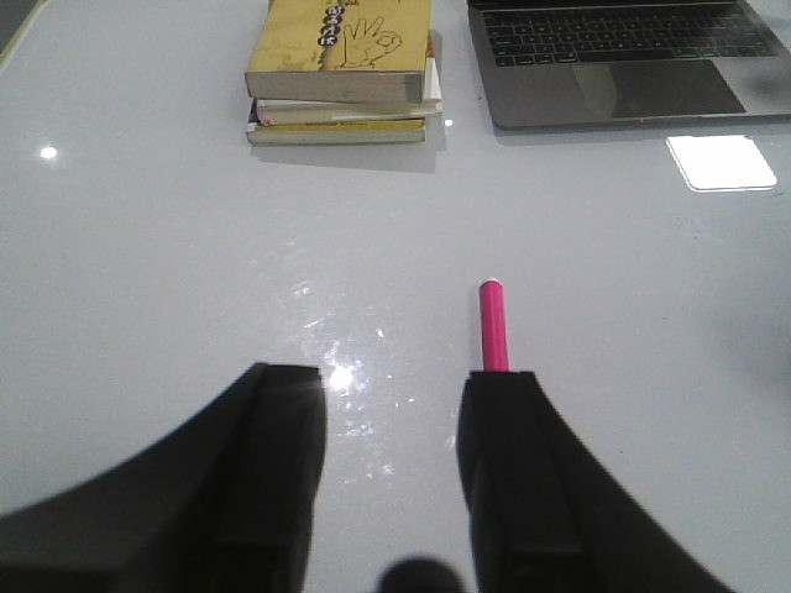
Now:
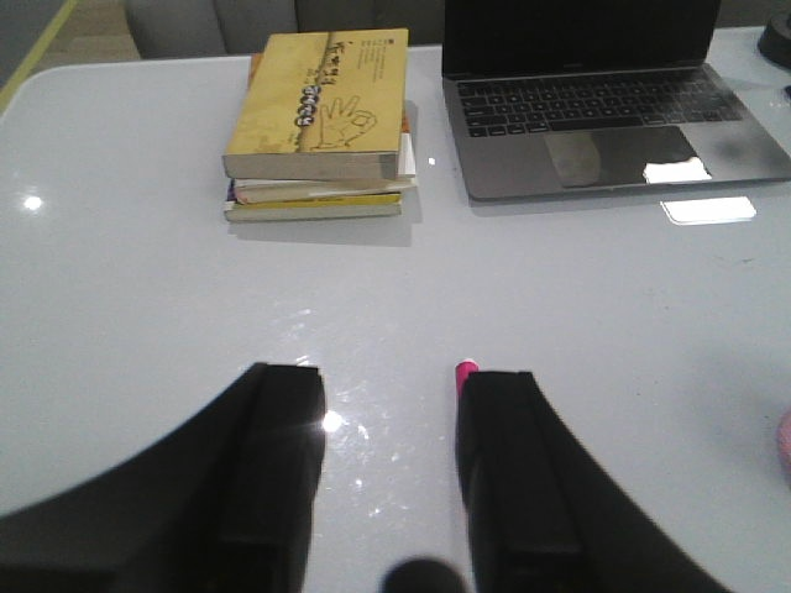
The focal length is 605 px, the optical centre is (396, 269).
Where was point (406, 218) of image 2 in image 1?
[430, 145]
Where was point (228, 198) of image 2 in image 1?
[250, 119]
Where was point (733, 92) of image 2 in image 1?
[769, 28]
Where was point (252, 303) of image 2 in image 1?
[274, 223]
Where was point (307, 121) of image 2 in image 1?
[330, 41]
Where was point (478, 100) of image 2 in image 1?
[505, 30]
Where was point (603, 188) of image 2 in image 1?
[633, 119]
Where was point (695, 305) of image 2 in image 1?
[723, 236]
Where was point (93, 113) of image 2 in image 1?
[110, 34]
